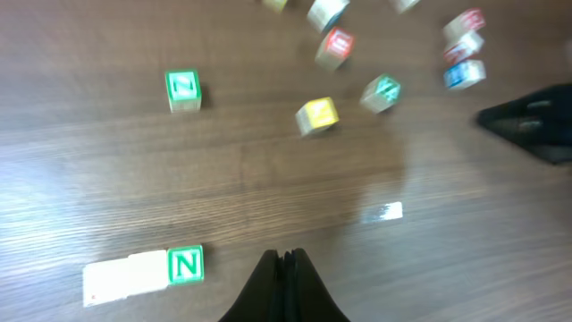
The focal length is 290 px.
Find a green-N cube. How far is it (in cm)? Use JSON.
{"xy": [183, 85], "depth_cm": 27.9}
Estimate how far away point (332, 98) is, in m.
0.362
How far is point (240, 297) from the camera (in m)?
0.063
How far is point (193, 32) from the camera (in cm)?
32.3
